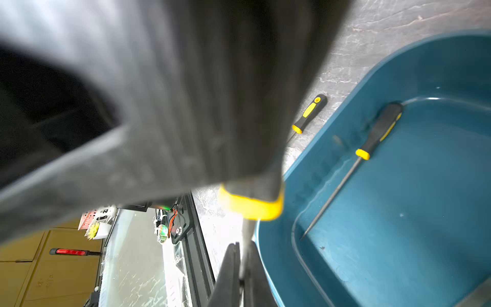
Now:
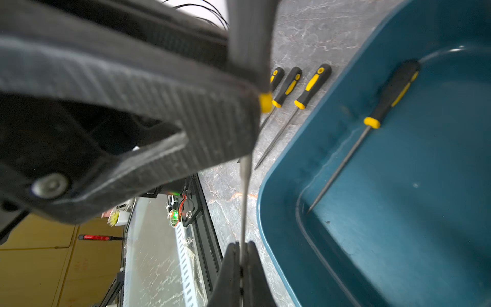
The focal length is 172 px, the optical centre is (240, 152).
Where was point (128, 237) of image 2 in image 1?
[107, 252]
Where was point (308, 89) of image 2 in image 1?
[305, 115]
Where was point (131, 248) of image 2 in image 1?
[110, 264]
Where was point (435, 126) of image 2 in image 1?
[417, 163]
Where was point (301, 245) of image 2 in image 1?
[297, 270]
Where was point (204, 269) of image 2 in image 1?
[193, 291]
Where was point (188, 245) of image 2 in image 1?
[176, 264]
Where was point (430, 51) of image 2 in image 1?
[412, 96]
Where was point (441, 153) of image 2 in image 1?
[423, 188]
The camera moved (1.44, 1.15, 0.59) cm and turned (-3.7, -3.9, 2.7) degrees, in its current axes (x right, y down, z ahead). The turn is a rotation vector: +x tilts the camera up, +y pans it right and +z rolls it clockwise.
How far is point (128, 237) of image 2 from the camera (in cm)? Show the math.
Match in image 1: (107, 252)
Lens distortion: small, but non-square pixels can throw off triangulation
Estimated depth ~ 69.4 cm
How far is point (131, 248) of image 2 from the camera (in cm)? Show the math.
Match in image 1: (110, 264)
Lens distortion: small, but non-square pixels can throw off triangulation
Estimated depth ~ 63.6 cm
